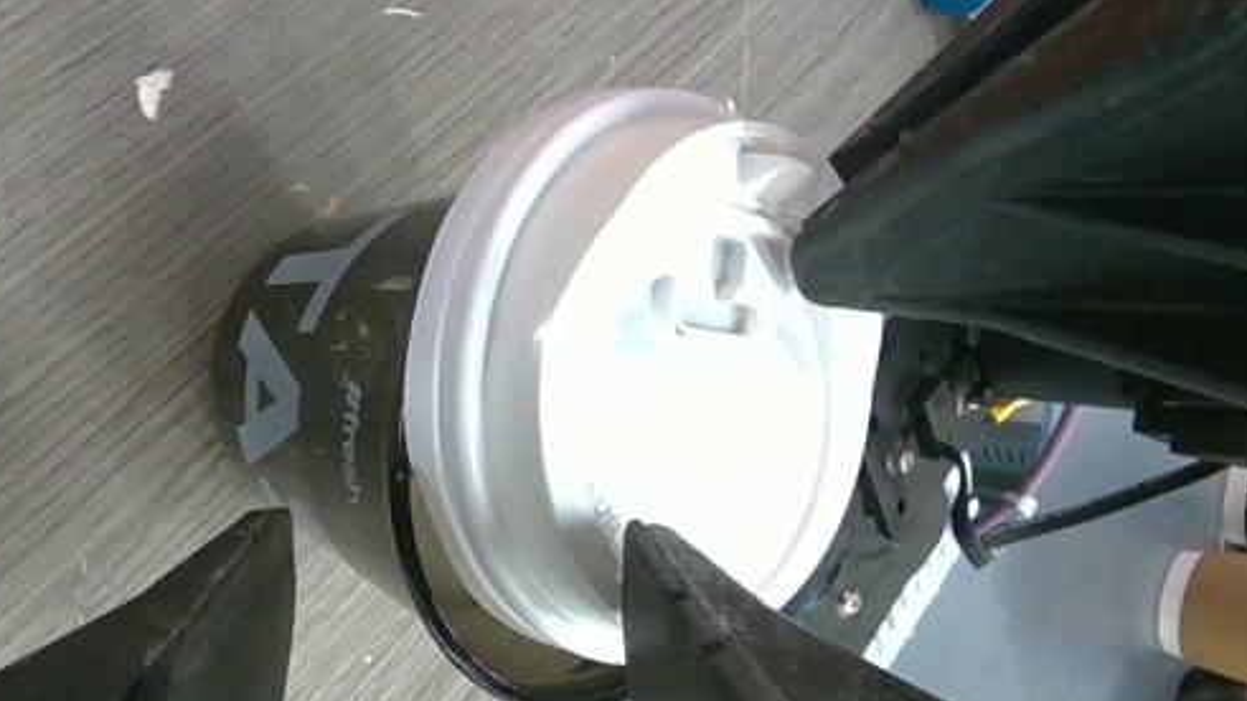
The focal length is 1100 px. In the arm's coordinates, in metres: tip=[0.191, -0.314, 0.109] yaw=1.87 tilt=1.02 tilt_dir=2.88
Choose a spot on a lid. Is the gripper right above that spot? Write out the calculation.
Lid: at (641, 387)
Where the gripper would land: (453, 539)
Offset right in the picture: about 0.022 m
Offset up in the picture: about 0.020 m
Picture right, in the arm's axes = (cos(yaw), sin(yaw)) = (cos(1.87), sin(1.87)) = (-0.295, 0.956)
Picture up, in the arm's axes = (-sin(yaw), cos(yaw)) = (-0.956, -0.295)
Move = offset right * picture right + offset up * picture up = 0.022 * (-0.295, 0.956) + 0.020 * (-0.956, -0.295) = (-0.026, 0.015) m
Goal = tip + move = (0.191, -0.314) + (-0.026, 0.015) = (0.165, -0.299) m
Length of the move = sqrt((-0.026)^2 + 0.015^2) = 0.030 m
Lined up (within 0.02 m)? 0.030 >= 0.02, so no
